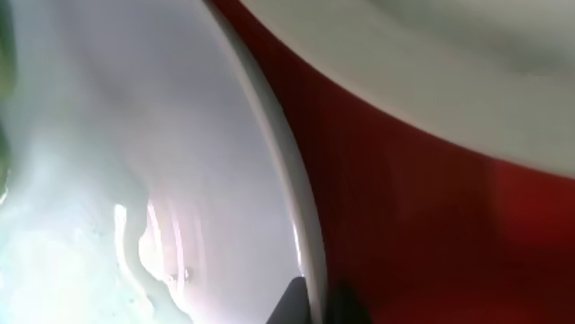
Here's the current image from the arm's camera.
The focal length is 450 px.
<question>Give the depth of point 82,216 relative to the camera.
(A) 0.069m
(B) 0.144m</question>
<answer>B</answer>
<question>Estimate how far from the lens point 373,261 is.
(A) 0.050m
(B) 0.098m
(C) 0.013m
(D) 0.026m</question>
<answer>B</answer>
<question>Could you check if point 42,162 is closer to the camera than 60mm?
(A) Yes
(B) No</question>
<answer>B</answer>
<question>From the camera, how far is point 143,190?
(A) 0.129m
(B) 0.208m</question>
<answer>A</answer>
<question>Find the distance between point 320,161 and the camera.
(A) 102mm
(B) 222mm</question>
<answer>A</answer>
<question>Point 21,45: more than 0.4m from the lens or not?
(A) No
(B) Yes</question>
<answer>A</answer>
